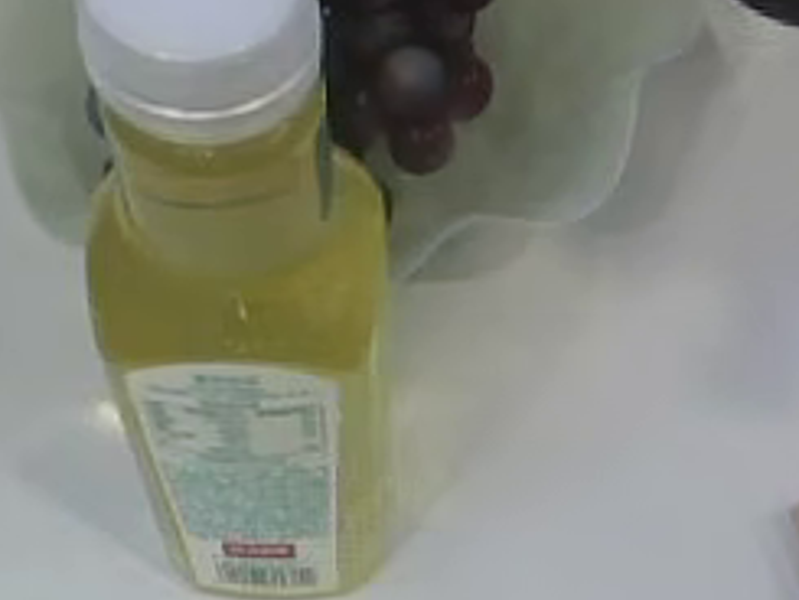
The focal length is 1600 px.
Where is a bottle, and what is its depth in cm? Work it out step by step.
Pixel: (242, 242)
Edges: (91, 249), (387, 237)
Apparent size = sqrt((387 - 91)^2 + (249 - 237)^2) = 296 px
Physical size ≈ 6.0 cm
Depth = focal length * physical size / apparent size = 1600 * 6.0 / 296 = 32.4 cm
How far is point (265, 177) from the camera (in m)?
0.288
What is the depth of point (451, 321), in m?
0.475
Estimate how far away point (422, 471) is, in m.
0.452
